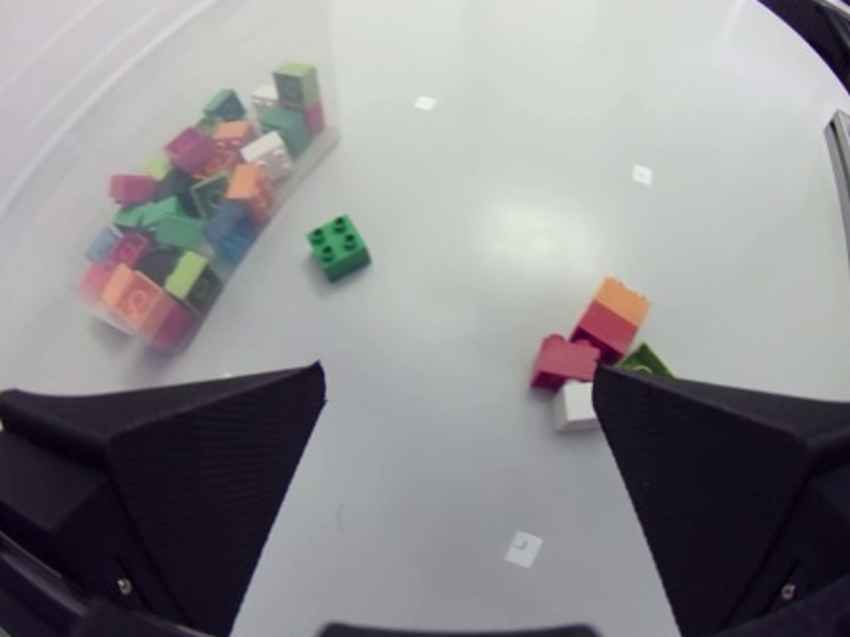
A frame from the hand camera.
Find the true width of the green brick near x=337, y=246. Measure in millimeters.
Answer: About 32mm.
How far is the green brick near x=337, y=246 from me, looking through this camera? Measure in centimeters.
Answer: About 27.1cm.
